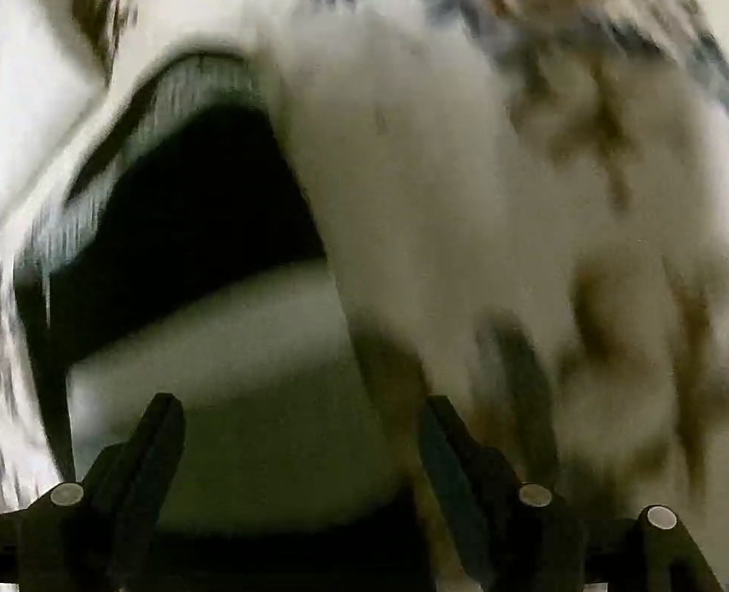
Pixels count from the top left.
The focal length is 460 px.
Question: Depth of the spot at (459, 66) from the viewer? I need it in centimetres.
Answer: 20.7 centimetres.

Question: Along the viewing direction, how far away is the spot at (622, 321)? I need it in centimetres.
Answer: 18.8 centimetres.

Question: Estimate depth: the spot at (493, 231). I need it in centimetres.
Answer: 21.0 centimetres.

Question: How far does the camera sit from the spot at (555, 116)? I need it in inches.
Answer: 7.6 inches.

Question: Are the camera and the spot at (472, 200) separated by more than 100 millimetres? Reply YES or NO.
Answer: YES.

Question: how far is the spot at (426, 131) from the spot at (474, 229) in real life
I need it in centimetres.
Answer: 5.4 centimetres.

